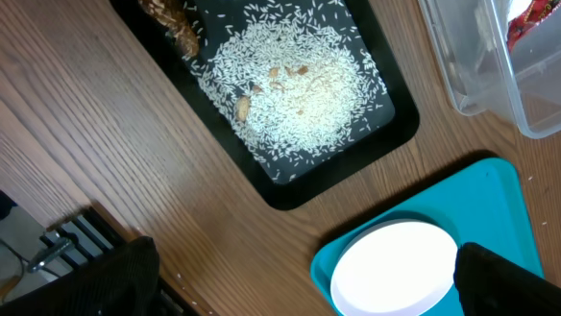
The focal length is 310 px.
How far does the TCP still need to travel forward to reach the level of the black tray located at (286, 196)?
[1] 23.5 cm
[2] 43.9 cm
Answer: 1
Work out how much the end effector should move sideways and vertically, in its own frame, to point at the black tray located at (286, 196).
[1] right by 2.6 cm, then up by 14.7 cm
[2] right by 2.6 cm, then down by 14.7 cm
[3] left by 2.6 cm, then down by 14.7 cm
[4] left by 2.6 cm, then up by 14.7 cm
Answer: 3
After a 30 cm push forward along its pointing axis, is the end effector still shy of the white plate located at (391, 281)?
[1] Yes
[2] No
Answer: 2
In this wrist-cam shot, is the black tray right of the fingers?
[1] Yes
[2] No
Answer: 2
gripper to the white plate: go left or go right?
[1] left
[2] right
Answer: 2
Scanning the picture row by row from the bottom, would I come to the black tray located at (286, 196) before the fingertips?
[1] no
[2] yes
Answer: 1
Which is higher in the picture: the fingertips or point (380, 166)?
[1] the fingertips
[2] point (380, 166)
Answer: 2
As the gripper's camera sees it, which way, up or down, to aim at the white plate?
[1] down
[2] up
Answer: 1
